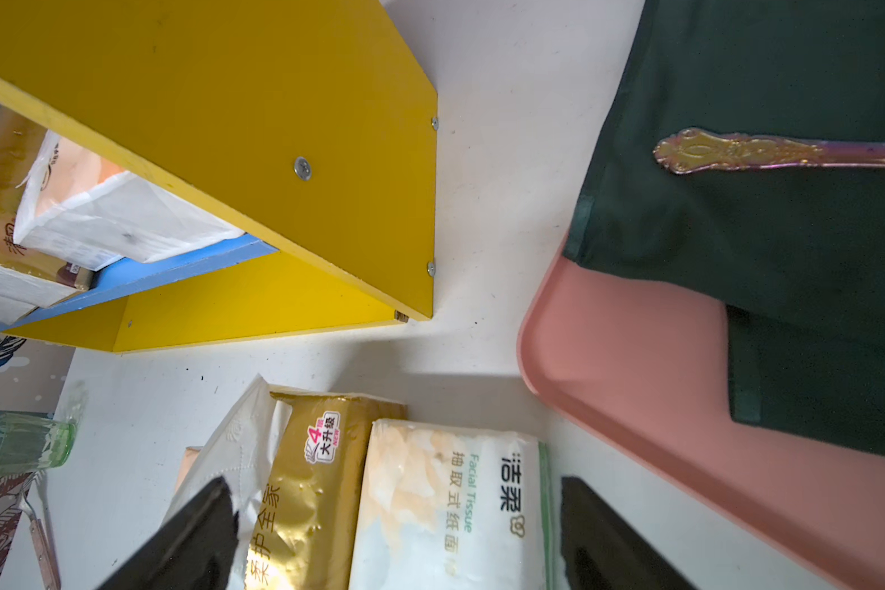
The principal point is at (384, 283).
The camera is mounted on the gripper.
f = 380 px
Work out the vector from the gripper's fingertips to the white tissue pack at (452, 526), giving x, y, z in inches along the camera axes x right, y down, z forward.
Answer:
1.1, 2.1, 3.0
